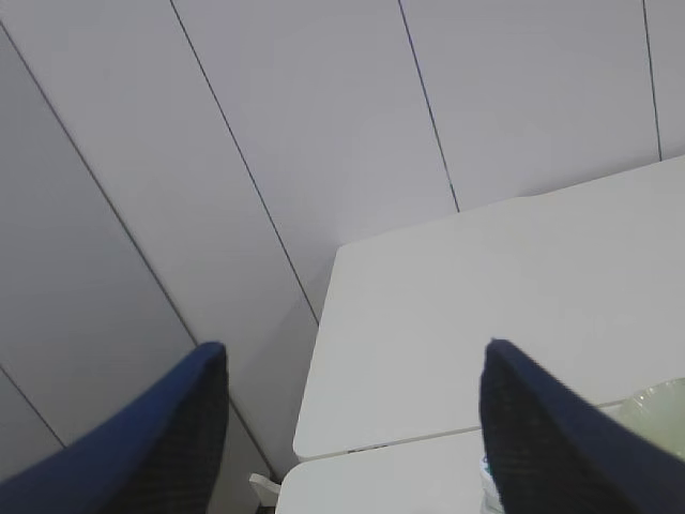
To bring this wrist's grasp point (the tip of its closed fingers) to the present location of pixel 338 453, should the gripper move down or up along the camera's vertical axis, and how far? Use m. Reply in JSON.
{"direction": "down", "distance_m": 0.232}

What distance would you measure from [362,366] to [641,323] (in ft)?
1.22

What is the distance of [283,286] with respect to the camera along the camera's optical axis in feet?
4.00

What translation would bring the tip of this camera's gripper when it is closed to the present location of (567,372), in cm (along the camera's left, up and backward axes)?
(-26.7, -12.7, -51.5)

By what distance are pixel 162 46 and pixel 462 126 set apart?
0.58 meters

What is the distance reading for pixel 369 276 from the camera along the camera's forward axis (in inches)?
39.61

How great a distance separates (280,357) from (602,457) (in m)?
1.29

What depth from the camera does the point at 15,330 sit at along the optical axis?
0.90m

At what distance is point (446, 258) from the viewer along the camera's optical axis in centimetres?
96.4

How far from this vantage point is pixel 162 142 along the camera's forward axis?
3.513 feet

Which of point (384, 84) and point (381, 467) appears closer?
point (381, 467)

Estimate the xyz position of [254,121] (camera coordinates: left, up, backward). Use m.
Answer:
(0.176, 0.232, -1.037)

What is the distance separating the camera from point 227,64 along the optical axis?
0.99 metres

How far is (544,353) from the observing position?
26.49 inches

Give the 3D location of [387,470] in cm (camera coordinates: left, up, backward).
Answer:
(-5.1, -26.3, -60.2)

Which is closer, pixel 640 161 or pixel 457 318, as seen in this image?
pixel 457 318

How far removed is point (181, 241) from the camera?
3.865ft

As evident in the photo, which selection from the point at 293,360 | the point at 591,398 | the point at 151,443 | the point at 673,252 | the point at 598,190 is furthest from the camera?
the point at 293,360

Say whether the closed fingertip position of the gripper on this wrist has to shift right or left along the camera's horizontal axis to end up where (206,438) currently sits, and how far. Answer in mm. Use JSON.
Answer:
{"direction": "left", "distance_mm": 29}

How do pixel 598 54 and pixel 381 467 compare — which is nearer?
pixel 381 467

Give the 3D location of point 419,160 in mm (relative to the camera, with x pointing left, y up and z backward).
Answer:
(-152, 159, -1053)

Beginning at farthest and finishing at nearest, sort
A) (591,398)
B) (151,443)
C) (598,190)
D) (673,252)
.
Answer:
(598,190) → (673,252) → (591,398) → (151,443)

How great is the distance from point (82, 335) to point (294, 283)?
0.44 meters

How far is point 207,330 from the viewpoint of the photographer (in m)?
1.30

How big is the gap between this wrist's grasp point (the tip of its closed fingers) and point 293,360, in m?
1.23

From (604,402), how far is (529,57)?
628mm

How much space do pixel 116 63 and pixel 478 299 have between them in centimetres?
79.1
